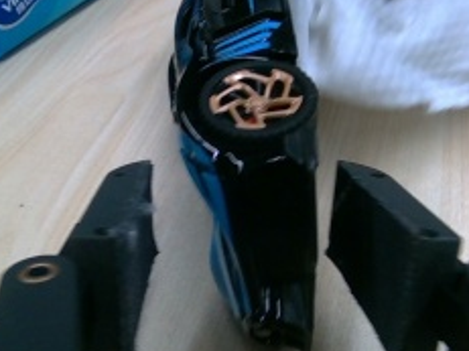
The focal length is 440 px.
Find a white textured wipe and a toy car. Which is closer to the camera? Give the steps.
White textured wipe: pixel (445, 45), depth ≈ 12.8 cm
Toy car: pixel (242, 92), depth ≈ 8.5 cm
Compare the depths: 8.5 < 12.8
Closer: toy car
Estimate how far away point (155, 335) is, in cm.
12.1
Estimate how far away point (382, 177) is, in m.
0.090
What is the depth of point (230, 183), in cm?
8.0
